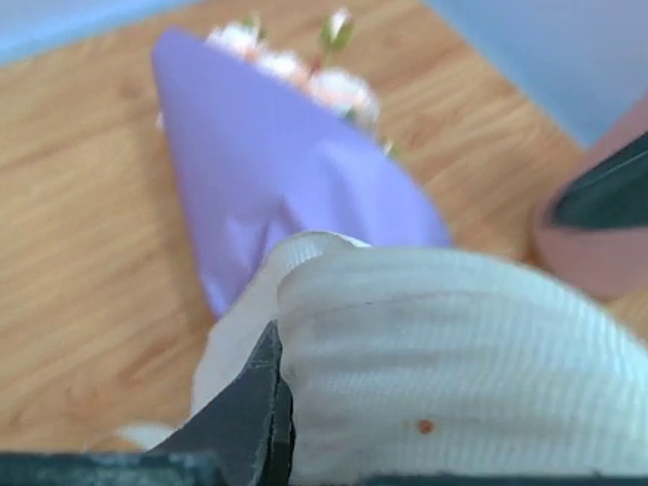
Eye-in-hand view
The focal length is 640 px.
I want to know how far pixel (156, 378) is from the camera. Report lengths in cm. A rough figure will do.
49 cm
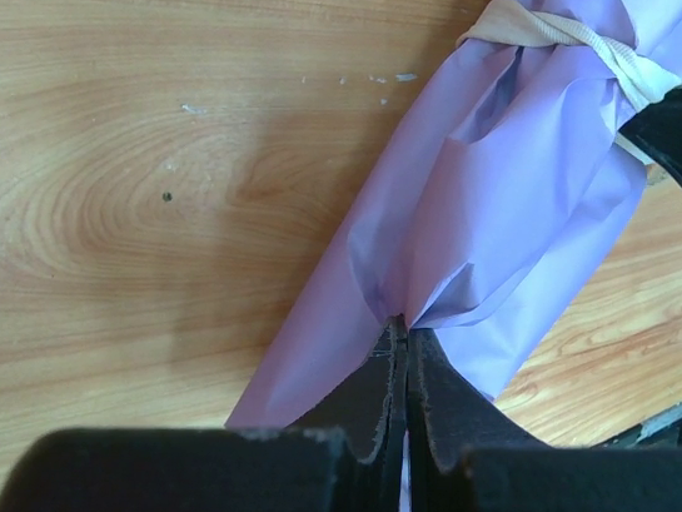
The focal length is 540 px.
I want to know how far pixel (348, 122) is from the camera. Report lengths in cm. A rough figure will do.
20 cm
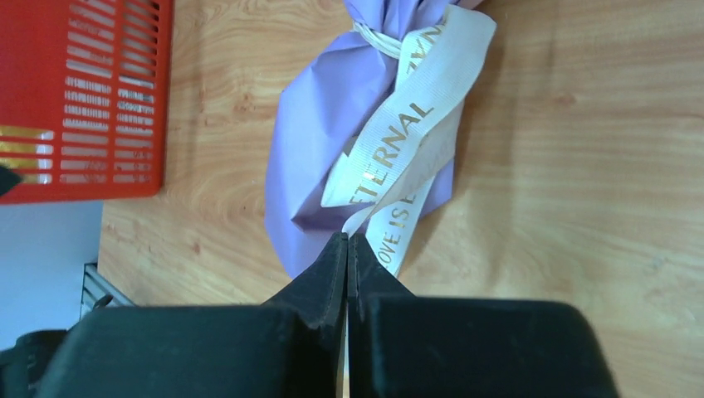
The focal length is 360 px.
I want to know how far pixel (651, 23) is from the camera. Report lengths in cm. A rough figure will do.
15 cm
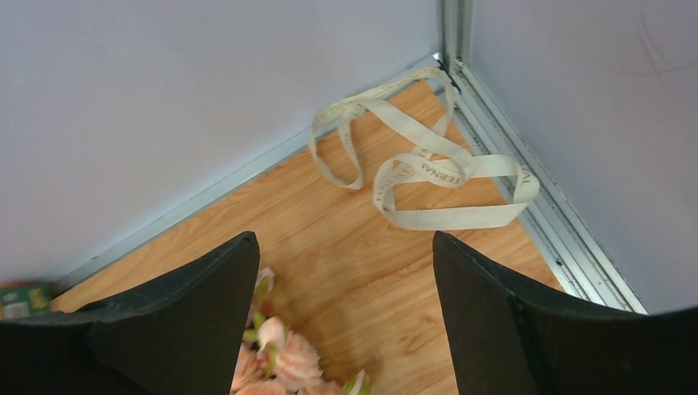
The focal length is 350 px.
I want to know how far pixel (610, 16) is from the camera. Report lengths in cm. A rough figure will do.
22 cm
